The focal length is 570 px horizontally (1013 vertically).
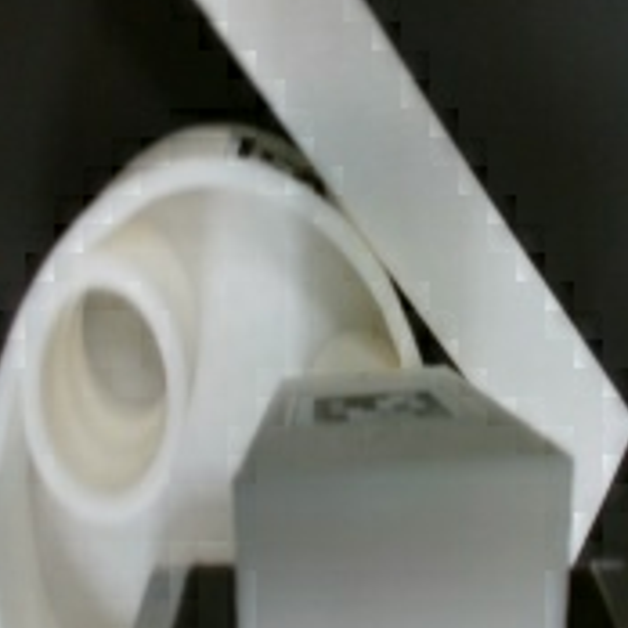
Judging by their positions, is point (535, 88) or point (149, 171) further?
point (535, 88)

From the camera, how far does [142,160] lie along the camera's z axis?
0.133 m

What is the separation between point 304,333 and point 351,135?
0.040 metres

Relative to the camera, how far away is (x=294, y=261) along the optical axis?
14.3 centimetres

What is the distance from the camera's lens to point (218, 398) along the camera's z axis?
0.486ft

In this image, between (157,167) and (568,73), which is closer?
(157,167)

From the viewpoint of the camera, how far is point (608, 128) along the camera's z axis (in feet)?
0.507

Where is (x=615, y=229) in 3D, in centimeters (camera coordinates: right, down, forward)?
(8.7, -1.4, 16.0)

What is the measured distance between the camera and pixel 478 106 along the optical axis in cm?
15.0

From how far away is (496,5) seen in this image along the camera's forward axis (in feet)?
0.478

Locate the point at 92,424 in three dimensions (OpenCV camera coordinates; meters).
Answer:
(-0.054, 0.015, 0.143)

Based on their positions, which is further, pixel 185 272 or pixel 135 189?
pixel 185 272

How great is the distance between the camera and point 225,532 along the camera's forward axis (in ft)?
0.510

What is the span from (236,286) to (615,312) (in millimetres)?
111

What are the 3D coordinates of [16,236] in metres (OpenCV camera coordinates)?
(-0.071, -0.011, 0.142)

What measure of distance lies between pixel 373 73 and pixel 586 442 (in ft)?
0.242

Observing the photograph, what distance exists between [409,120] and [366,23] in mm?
14

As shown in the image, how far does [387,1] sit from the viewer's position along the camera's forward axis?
5.62 inches

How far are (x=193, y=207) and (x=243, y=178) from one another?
0.079ft

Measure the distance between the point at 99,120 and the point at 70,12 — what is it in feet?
0.048

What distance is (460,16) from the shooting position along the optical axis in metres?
0.145
